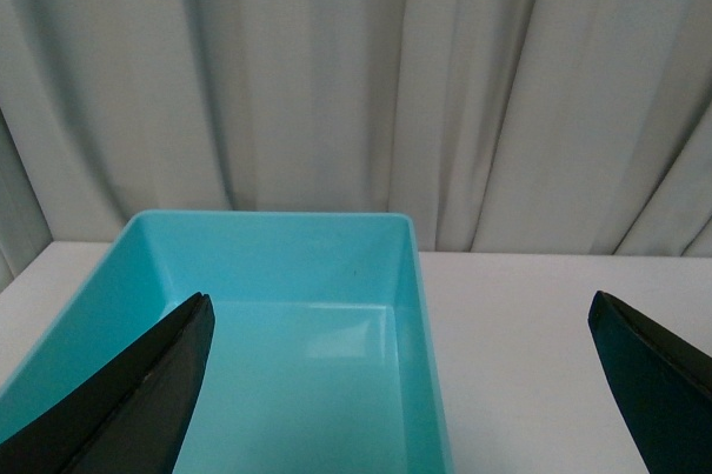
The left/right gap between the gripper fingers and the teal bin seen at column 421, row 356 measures three centimetres to the right.
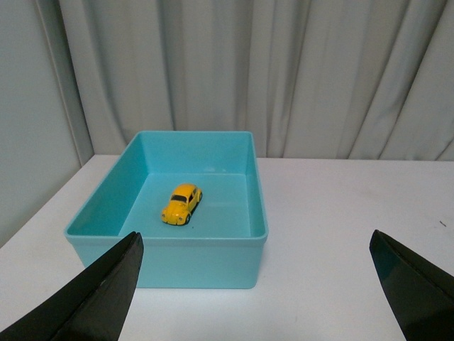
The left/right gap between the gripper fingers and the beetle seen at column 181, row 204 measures eight centimetres to the left.
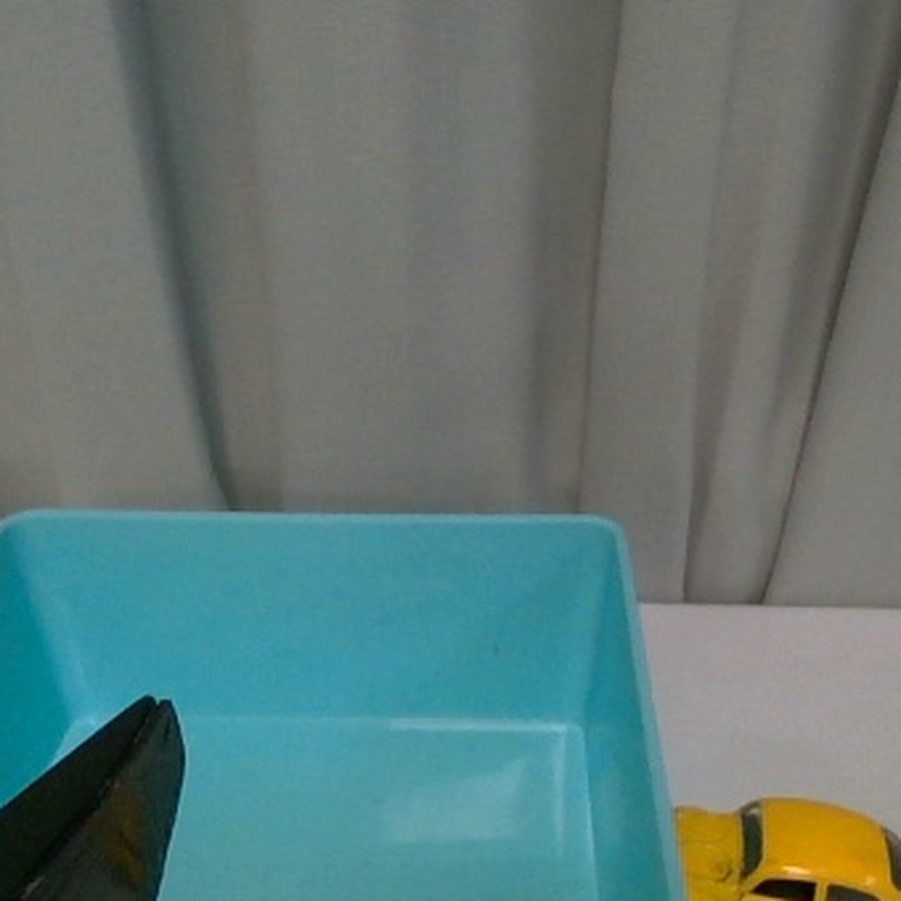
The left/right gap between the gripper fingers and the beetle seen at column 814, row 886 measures ten centimetres to the right.
